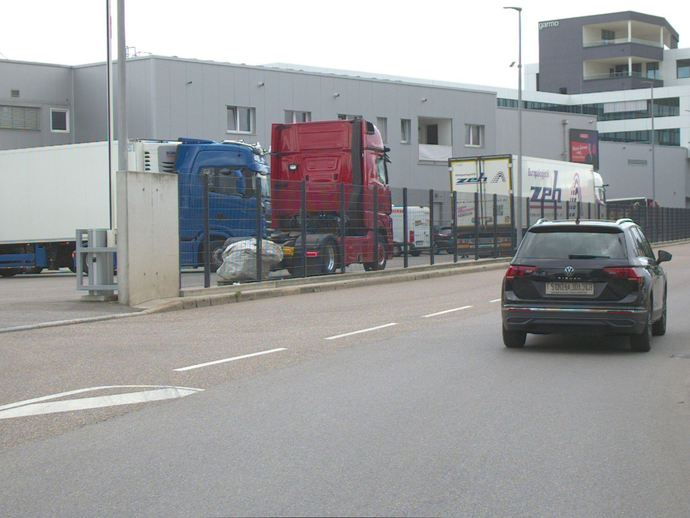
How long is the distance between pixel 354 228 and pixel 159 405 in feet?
71.4

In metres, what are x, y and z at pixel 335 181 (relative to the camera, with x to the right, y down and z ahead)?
(-0.25, -1.95, 37.58)

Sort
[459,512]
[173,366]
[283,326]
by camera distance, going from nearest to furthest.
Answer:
[459,512] → [173,366] → [283,326]

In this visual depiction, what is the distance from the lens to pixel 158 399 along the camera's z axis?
42.2 feet

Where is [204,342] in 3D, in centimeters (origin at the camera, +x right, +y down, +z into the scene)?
(-178, 105, 1876)

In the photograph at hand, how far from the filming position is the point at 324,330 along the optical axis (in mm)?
20885

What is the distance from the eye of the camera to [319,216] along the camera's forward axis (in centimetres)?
3205

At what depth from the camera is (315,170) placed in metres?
37.8

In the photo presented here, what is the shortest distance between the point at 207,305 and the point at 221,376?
10509 millimetres

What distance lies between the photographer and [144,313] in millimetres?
23147

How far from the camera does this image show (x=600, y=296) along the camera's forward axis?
17239 millimetres

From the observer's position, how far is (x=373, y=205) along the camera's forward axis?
37.2 meters

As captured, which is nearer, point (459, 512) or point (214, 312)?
point (459, 512)

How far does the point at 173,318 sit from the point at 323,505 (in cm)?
1475

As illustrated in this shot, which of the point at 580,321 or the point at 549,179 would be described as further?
the point at 549,179

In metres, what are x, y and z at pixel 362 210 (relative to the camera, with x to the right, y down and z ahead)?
(0.45, -1.22, 37.35)

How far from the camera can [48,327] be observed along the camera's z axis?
66.4 ft

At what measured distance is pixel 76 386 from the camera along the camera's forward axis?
44.8ft

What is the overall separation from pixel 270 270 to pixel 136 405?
1803 cm

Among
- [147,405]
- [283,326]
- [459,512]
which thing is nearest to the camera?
[459,512]

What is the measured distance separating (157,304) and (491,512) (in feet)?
55.5

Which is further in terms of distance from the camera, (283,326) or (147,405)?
(283,326)

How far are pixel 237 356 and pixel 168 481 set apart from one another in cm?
817
